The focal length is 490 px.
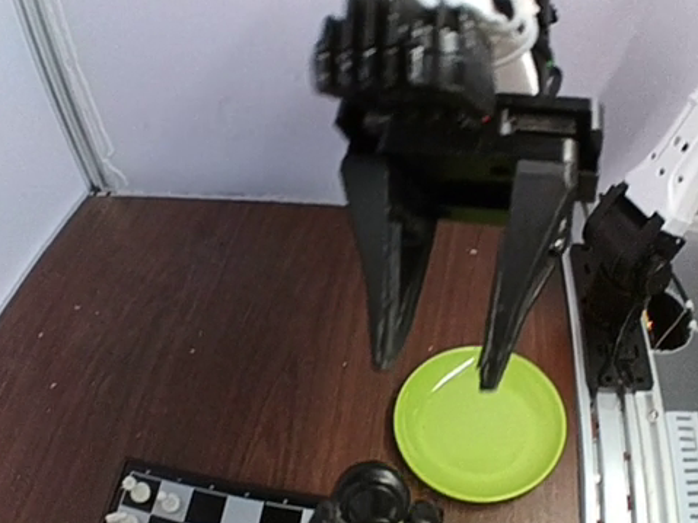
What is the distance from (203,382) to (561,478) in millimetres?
347

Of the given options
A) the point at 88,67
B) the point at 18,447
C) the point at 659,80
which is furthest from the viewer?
the point at 88,67

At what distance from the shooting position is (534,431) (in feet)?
1.282

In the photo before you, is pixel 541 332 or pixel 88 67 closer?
pixel 541 332

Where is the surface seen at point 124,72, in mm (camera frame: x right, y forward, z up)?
(-329, 632, 275)

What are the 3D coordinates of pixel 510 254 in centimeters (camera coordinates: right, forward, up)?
(5.4, 15.9, 0.3)

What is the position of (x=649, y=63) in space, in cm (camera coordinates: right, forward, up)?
(35.2, 47.4, 23.7)

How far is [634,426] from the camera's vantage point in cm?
38.3

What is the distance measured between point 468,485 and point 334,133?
0.457 metres

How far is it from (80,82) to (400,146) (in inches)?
27.00

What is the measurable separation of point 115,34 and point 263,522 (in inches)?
24.91

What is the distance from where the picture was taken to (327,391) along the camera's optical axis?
1.473 ft

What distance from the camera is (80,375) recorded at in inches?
18.77

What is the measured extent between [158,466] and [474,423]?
11.16 inches

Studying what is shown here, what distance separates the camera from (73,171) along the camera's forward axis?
0.721 m

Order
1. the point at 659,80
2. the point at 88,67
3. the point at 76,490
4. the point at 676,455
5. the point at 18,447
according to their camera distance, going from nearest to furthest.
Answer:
the point at 676,455 → the point at 76,490 → the point at 18,447 → the point at 659,80 → the point at 88,67

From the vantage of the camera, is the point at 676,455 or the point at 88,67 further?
the point at 88,67

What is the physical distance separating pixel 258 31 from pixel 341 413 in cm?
45.0

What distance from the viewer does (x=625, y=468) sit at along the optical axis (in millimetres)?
362

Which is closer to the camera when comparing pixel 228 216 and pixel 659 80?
pixel 659 80

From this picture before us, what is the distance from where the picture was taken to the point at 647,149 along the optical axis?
21.73 inches

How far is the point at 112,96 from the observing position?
2.183 ft

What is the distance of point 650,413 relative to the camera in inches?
15.14
